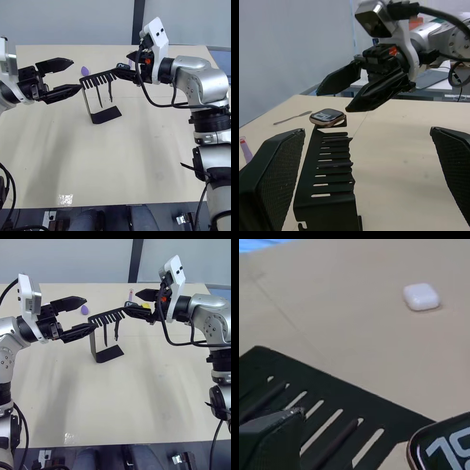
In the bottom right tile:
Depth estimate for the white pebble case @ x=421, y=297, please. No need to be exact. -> 53 centimetres.
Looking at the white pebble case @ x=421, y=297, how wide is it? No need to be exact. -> 5 centimetres.
